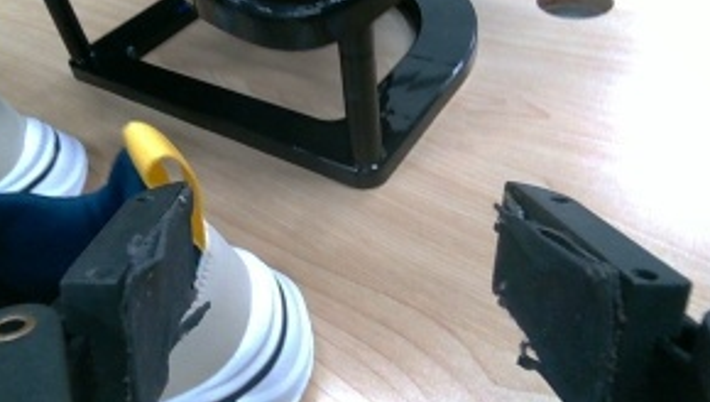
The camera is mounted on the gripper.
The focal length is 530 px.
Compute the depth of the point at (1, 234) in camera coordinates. About 6.8 inches from the camera.
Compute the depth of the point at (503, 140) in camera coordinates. About 11.7 inches from the camera.
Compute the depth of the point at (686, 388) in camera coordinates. About 2.8 inches from the camera.
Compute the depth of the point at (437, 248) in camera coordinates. About 9.9 inches from the camera.
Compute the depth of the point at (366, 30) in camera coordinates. About 8.8 inches from the camera.
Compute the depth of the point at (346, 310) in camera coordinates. About 9.1 inches from the camera.
